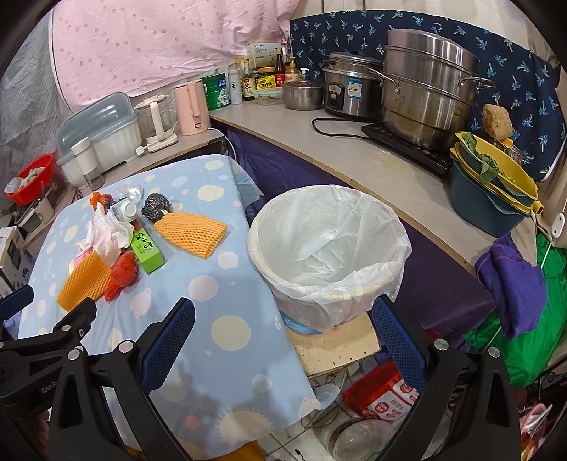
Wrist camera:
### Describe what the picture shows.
Black gripper fingers reach over a cluttered kitchen area with a polka-dot tablecloth, assorted items on the table, a round bin and a counter holding metal cookware.

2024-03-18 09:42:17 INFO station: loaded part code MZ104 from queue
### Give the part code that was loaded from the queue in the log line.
The part code loaded was MZ104.

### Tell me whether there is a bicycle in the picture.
No, there is no bicycle in the picture.

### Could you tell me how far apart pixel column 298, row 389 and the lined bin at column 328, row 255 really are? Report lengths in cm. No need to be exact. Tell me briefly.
Roughly 35 cm.

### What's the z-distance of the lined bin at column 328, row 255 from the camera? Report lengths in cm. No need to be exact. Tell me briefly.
About 53 cm from the camera.

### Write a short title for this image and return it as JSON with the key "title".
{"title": "Robot Gripper in a Cluttered Kitchen"}

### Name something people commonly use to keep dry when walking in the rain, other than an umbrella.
A raincoat

